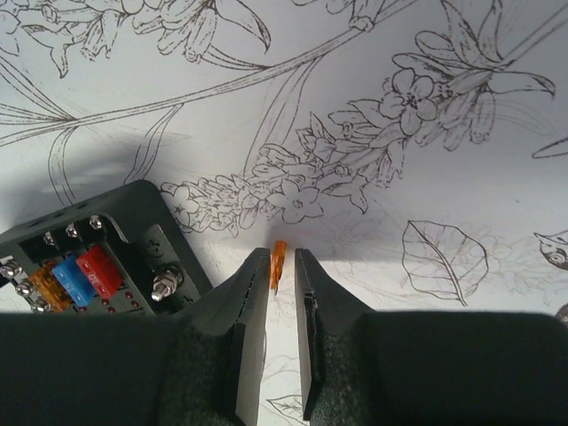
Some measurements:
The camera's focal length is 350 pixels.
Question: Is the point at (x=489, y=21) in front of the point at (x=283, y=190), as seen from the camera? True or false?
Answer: True.

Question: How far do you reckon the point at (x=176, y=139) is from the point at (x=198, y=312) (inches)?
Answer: 3.2in.

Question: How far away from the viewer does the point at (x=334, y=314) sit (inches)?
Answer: 3.1in.

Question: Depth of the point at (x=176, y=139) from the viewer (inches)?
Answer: 5.4in.

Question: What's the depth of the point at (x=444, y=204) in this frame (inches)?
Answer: 5.4in.

